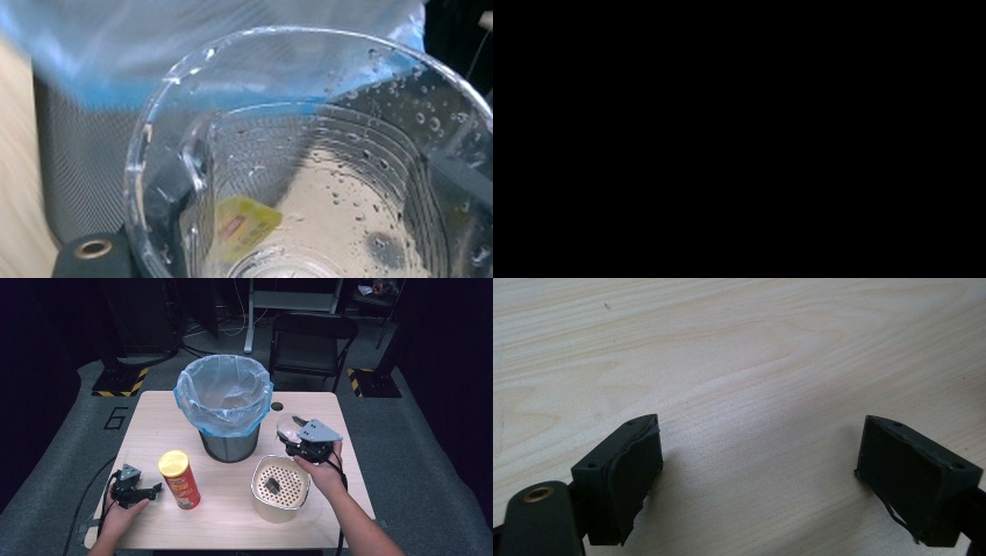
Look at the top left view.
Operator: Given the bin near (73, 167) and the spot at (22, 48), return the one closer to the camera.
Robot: Pretty sure it's the spot at (22, 48).
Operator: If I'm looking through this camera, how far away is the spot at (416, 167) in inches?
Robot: About 4.9 in.
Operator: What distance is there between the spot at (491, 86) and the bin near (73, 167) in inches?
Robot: Straight line: 75.0 in.
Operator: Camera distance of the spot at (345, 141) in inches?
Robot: I'd say 5.9 in.
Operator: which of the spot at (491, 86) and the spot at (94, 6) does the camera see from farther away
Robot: The spot at (491, 86) is the more distant one.
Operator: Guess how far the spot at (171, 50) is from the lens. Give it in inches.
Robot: Looks like 6.3 in.
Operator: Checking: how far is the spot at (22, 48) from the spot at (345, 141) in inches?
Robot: They're about 5.5 in apart.
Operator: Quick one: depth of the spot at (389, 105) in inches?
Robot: It's roughly 5.1 in from the lens.
